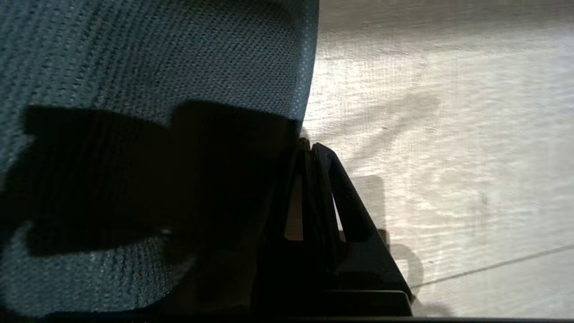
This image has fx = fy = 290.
Q: Let me know whether the point at (473, 292) is farther from the camera than 35 cm.
(a) No
(b) Yes
A: a
Q: Estimate, in the real 3D scene, the distance from the point at (473, 292) to the point at (558, 263).
(a) 4.5 cm
(b) 8.8 cm
A: a
Q: Has the point at (558, 263) got more than 30 cm of space between it and the camera?
(a) No
(b) Yes
A: a
Q: Let me know the depth of the point at (524, 249).
(a) 14.2 cm
(b) 5.8 cm
(c) 9.1 cm
(d) 22.1 cm
A: a
